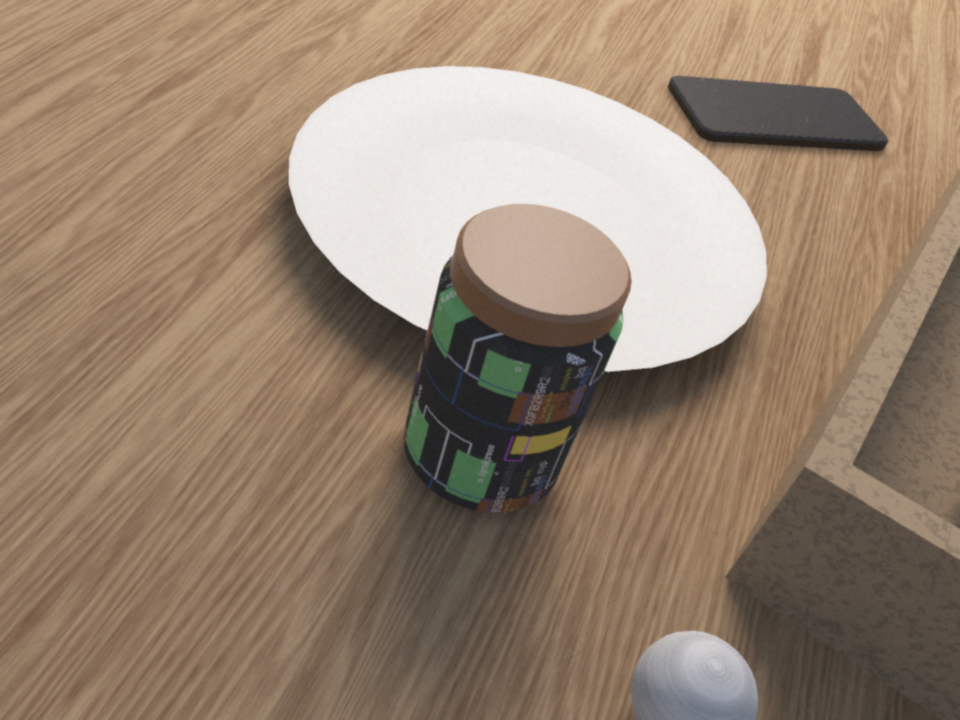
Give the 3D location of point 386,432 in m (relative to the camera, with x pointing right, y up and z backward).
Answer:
(-0.040, -0.031, -0.409)

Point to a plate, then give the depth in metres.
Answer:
(528, 145), 0.586 metres

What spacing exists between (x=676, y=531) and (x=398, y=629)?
0.13 meters

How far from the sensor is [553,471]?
381 millimetres

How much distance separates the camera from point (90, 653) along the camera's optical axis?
0.32m

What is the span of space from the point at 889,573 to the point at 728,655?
0.07m

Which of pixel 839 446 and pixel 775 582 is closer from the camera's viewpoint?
pixel 839 446

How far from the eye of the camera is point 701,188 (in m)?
0.57

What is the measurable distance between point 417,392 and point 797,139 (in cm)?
41.1

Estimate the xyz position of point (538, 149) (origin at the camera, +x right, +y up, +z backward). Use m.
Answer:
(0.036, 0.130, -0.586)

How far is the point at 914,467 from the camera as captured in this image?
45.8cm

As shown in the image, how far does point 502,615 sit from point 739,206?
0.31 meters

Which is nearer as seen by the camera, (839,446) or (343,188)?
(839,446)

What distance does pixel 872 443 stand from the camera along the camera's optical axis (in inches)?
18.26

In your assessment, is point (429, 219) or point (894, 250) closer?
point (429, 219)

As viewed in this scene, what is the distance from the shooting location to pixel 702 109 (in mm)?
658

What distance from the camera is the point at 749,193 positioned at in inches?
23.98

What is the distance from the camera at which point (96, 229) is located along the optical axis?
18.10 inches
